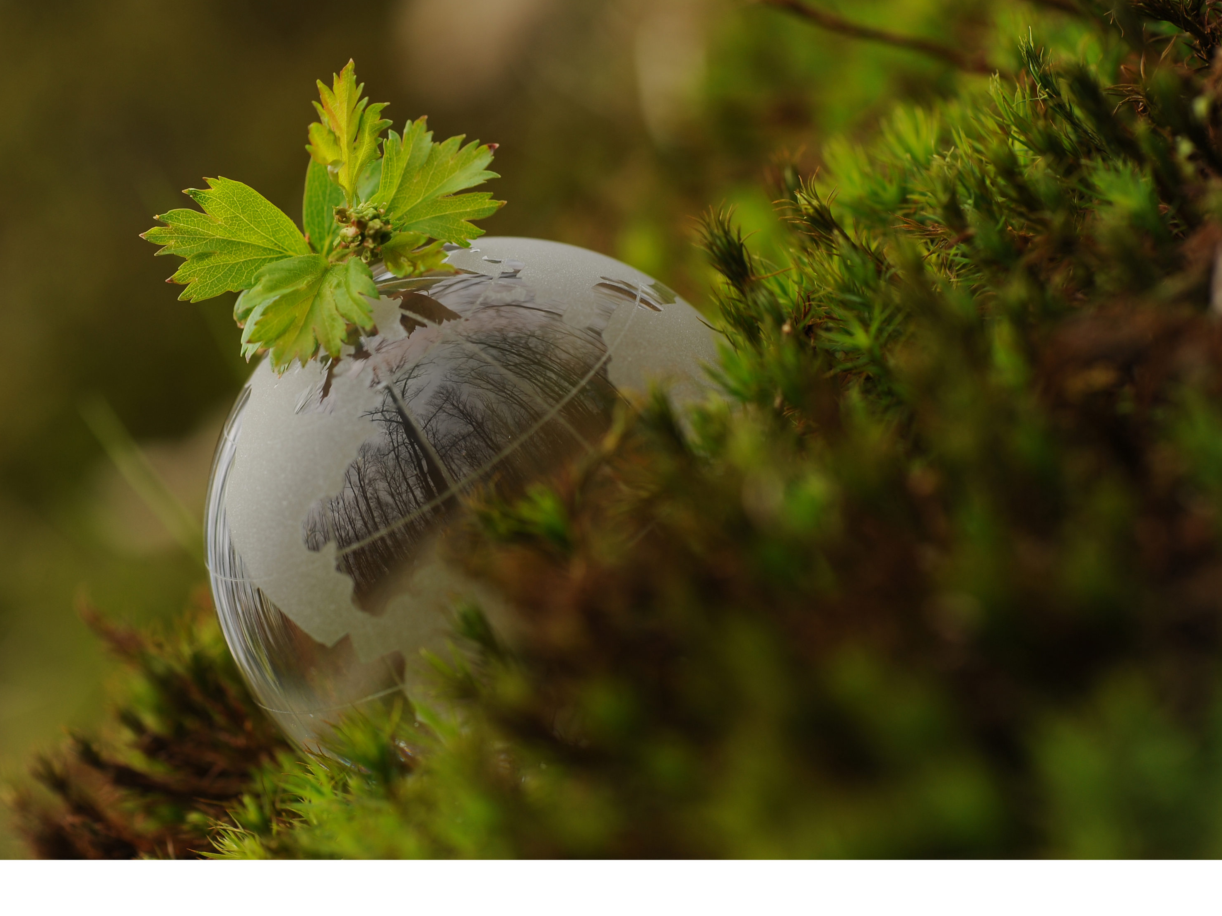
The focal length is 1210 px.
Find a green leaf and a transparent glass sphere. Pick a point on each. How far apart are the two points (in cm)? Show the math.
Green leaf: pixel (225, 238), depth ≈ 13.5 cm
Transparent glass sphere: pixel (413, 461), depth ≈ 12.5 cm
Difference in the image plane ≈ 3.3 cm
Depth difference = 13.5 - 12.5 = 1.0 cm
Total distance = √(difference in the image plane² + depth difference²) = √(3.3² + 1.0²) = 3.4 cm
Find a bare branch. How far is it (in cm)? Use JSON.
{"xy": [859, 31], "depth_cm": 18.2}
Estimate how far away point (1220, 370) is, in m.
0.10
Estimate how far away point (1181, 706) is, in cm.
8.4
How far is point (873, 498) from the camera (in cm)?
9.5
